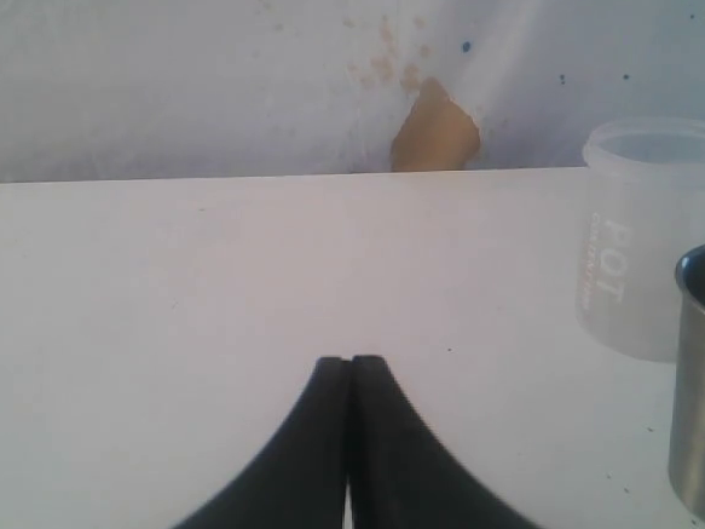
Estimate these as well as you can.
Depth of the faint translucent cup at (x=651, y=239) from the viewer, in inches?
About 14.6 in

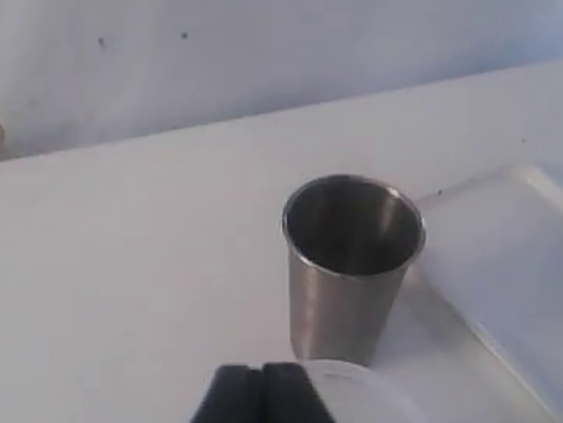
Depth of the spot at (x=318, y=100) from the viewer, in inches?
About 32.3 in

